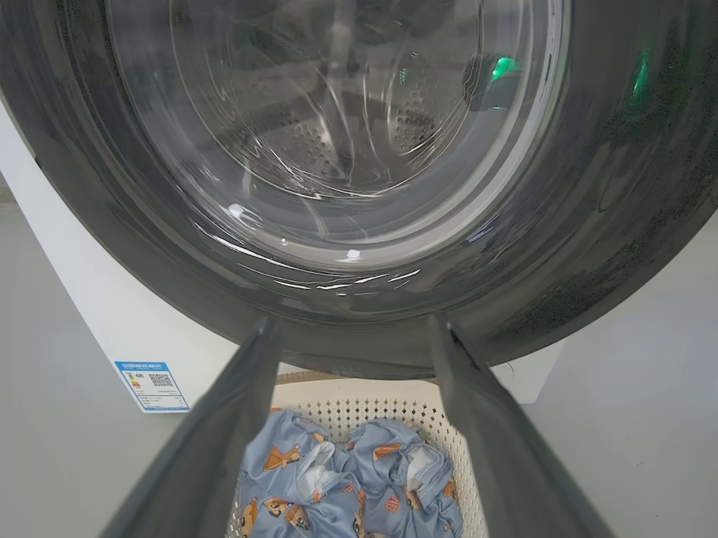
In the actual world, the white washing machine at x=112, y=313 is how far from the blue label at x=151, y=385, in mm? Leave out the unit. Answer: 134
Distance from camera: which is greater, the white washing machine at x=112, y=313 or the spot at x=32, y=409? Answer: spot at x=32, y=409
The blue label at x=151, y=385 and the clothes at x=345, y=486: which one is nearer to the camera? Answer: clothes
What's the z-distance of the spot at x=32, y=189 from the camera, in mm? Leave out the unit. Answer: 331
